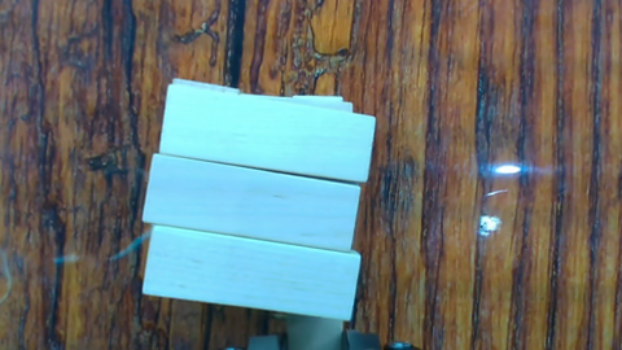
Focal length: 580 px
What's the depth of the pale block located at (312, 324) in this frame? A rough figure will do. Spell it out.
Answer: twenty-two centimetres
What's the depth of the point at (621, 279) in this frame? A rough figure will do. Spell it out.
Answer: thirty-one centimetres
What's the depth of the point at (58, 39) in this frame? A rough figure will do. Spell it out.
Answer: twenty-nine centimetres
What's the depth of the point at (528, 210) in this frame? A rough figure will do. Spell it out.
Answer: thirty-one centimetres
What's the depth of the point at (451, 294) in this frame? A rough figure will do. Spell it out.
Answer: thirty-one centimetres
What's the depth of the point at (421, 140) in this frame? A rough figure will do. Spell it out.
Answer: thirty-one centimetres
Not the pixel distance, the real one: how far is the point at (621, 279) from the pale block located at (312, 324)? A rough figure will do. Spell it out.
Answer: nineteen centimetres
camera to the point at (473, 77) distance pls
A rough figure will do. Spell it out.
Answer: thirty-one centimetres
